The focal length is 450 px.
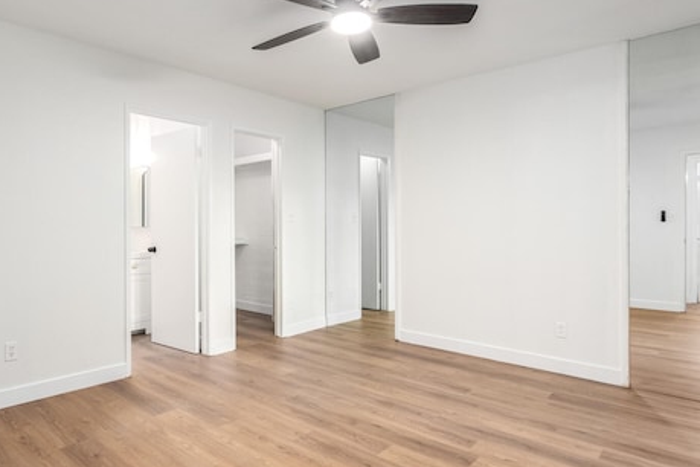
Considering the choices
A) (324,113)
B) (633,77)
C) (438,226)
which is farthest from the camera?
(324,113)

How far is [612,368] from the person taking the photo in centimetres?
361

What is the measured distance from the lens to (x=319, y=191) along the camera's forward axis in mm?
5215

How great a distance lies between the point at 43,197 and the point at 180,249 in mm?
1411

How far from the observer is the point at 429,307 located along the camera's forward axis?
14.8ft

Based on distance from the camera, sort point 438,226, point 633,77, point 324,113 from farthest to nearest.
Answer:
point 324,113, point 438,226, point 633,77

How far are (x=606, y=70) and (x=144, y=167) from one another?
4421 millimetres

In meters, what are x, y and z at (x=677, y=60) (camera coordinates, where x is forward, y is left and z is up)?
(3.44, -2.27, 1.22)

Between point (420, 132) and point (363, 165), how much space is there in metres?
1.66

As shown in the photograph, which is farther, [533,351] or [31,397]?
[533,351]

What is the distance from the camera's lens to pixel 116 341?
330 centimetres

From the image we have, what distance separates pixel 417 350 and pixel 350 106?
2.69 metres

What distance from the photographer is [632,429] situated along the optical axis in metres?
2.82

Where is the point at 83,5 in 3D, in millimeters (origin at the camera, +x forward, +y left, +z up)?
(2530, 1619, 1383)

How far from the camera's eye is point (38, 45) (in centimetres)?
282

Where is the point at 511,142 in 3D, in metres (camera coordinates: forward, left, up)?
(4.03, -1.35, 0.78)

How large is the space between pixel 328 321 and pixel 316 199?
1.43 meters

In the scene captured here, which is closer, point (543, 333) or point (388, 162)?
point (543, 333)

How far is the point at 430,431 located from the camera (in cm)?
268

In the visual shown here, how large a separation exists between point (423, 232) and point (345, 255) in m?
1.30

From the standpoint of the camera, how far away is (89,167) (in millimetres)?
3098

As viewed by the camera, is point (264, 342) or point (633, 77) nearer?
point (633, 77)

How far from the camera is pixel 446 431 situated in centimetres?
269
